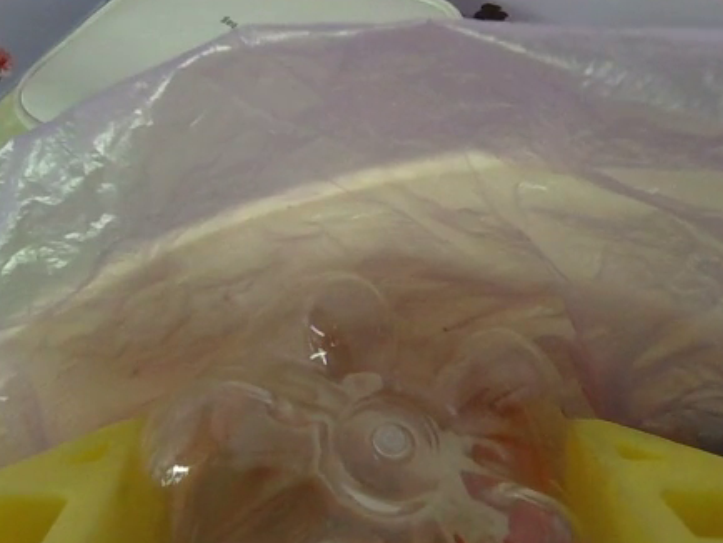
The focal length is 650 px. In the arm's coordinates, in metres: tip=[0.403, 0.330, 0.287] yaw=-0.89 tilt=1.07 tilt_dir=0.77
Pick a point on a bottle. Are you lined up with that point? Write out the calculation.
Bottle: pixel (383, 438)
Spot straight below the gripper: (378, 470)
Gap right in the picture ≈ 0.000 m
Gap up in the picture ≈ 0.005 m
Picture right, in the arm's axes = (cos(yaw), sin(yaw)) = (cos(-0.89), sin(-0.89)) = (0.629, -0.777)
Picture up, in the arm's axes = (-sin(yaw), cos(yaw)) = (0.777, 0.629)
Move = gap right · picture right + gap up · picture up = 0.000 · (0.629, -0.777) + 0.005 · (0.777, 0.629) = (0.004, 0.003) m
Target = tip + move = (0.403, 0.330) + (0.004, 0.003) = (0.407, 0.333) m
Distance to move = √(0.004² + 0.003²) = 0.005 m
Lined up (within 0.02 m)? 0.005 < 0.02, so yes
